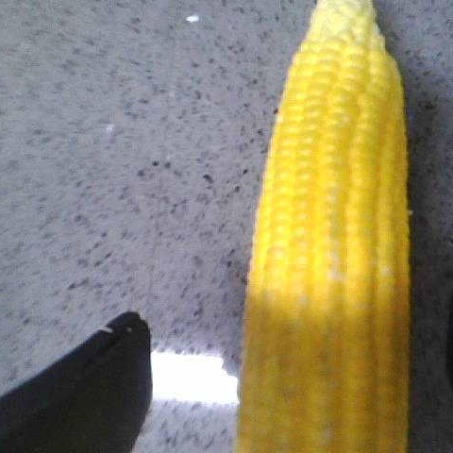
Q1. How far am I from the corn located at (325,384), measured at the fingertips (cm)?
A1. 1.1

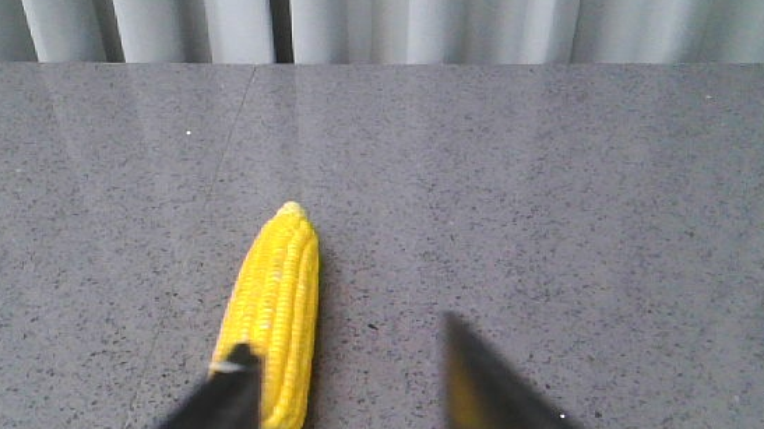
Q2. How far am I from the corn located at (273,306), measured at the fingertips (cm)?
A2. 23.1

